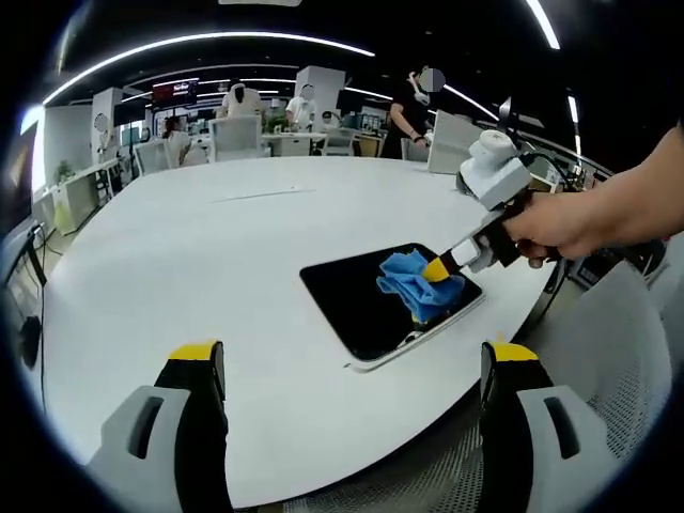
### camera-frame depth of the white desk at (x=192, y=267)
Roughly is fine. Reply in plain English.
Seen from the camera, the white desk at (x=192, y=267) lies at a depth of 28 centimetres.

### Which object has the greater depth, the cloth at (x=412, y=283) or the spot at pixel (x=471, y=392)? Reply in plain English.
Of the cloth at (x=412, y=283) and the spot at pixel (x=471, y=392), the one with the larger depth is the cloth at (x=412, y=283).

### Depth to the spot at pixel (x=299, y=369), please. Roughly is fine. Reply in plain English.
Looking through the camera, the spot at pixel (x=299, y=369) is about 19 centimetres away.

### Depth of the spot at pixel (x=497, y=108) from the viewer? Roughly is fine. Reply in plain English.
The depth of the spot at pixel (x=497, y=108) is 413 centimetres.

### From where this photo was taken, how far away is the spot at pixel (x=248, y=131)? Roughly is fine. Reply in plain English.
The distance between the lens and the spot at pixel (x=248, y=131) is 146 centimetres.

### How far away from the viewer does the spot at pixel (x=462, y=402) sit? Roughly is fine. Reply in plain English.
Along the camera's viewing axis, the spot at pixel (x=462, y=402) is 17 centimetres out.

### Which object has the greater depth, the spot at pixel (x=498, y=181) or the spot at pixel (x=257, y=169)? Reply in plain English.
Seen from the camera, of the spot at pixel (x=498, y=181) and the spot at pixel (x=257, y=169) the further one is the spot at pixel (x=257, y=169).

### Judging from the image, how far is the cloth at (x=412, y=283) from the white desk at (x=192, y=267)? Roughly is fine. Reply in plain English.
The white desk at (x=192, y=267) lies at a distance from the cloth at (x=412, y=283) of about 32 centimetres.

